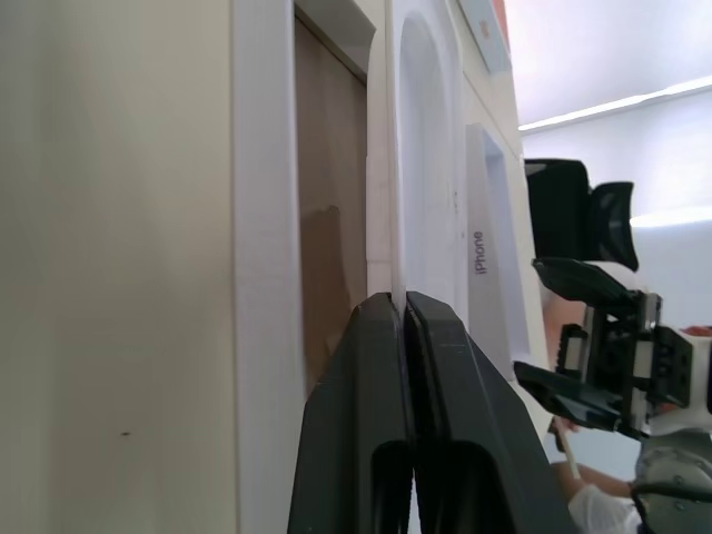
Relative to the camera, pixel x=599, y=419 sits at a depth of 22.7 cm.
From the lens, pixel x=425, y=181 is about 16.9 cm away.
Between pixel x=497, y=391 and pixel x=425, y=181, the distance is 11.5 cm.
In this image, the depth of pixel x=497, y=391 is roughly 6.6 cm.
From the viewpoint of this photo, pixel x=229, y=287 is 11.4 cm away.
